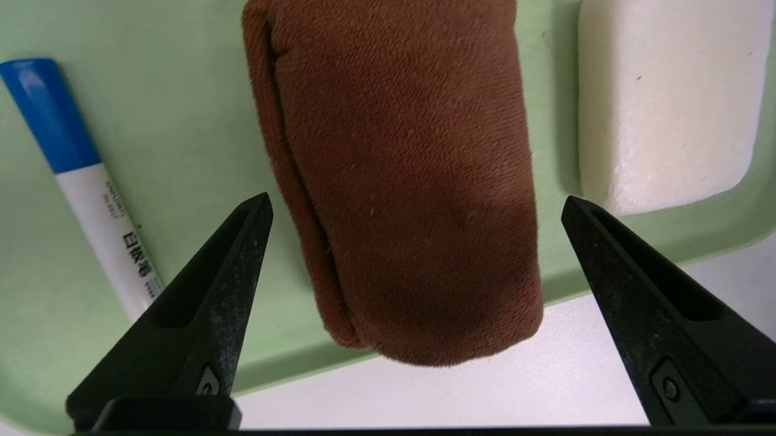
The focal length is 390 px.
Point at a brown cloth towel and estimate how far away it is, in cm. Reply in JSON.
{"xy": [386, 74], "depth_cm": 9.8}
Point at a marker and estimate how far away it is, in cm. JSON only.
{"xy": [33, 79], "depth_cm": 13.0}
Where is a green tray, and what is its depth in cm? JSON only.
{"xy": [149, 55], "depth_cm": 14.4}
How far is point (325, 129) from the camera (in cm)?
10.7
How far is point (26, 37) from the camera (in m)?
0.139
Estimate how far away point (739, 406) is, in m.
0.061
